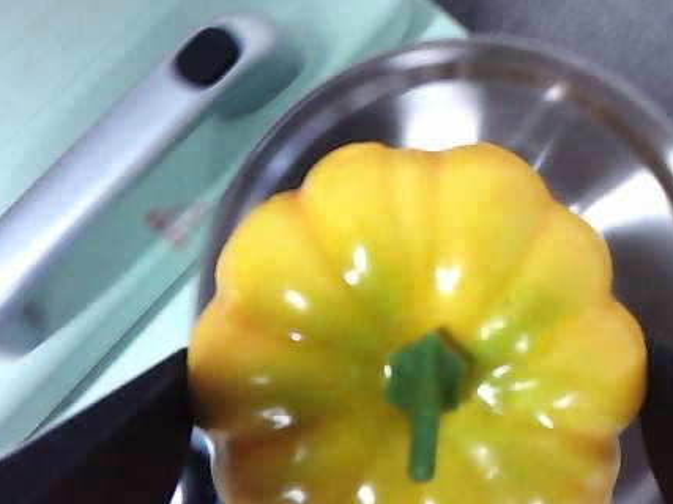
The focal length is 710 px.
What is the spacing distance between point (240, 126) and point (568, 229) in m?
0.181

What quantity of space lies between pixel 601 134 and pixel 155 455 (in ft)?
0.495

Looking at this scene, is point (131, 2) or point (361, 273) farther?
point (131, 2)

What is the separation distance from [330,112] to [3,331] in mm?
124

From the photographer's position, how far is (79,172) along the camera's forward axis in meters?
0.228

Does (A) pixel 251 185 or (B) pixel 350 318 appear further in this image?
(A) pixel 251 185

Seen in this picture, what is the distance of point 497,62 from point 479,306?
5.01 inches

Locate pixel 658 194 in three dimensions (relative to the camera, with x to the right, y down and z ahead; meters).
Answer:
(0.090, -0.016, 0.192)

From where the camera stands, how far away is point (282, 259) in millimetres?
104

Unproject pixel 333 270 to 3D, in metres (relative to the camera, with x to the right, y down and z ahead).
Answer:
(0.000, 0.003, 0.103)

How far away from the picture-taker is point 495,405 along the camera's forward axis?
0.100 meters

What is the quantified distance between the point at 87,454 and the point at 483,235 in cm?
5.8

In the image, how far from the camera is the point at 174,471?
4.54 inches

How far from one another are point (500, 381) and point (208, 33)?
0.556ft

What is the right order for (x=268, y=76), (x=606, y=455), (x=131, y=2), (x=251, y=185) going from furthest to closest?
(x=131, y=2) > (x=268, y=76) > (x=251, y=185) > (x=606, y=455)

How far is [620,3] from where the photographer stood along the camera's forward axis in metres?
0.348

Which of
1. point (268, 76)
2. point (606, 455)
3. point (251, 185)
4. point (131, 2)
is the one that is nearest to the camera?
point (606, 455)

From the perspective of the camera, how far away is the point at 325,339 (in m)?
0.102

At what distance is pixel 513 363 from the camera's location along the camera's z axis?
100mm

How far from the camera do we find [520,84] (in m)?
0.206

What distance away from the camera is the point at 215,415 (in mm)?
106

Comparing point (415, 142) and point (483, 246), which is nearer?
point (483, 246)

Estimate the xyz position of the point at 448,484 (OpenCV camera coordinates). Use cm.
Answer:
(1.5, 3.2, 9.8)
